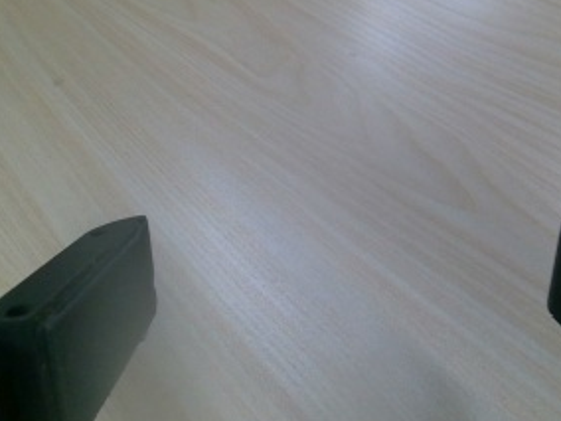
Input: What's the depth to the spot at 536,342? Report lengths in centimeters. Reply in plain English.
Output: It's about 14.1cm away.
Input: What's the depth to the spot at 253,16? Report lengths in centimeters. Reply in plain English.
Output: It's about 26.3cm away.
Input: What's the depth to the spot at 281,248? Report lengths in centimeters. Reply in plain English.
Output: It's about 17.2cm away.
Input: What's the depth to the spot at 465,210? Report lengths in centimeters. Reply in plain English.
Output: It's about 17.3cm away.
Input: What's the depth to the spot at 421,22? Report lengths in centimeters. Reply in plain English.
Output: It's about 24.8cm away.
Input: What's the depth to the spot at 176,78? Report lengths in centimeters. Reply in plain English.
Output: It's about 23.5cm away.
Input: Looking at this photo, what's the depth of the spot at 76,350? Report lengths in centimeters. Reply in plain English.
Output: That's 6.8cm.
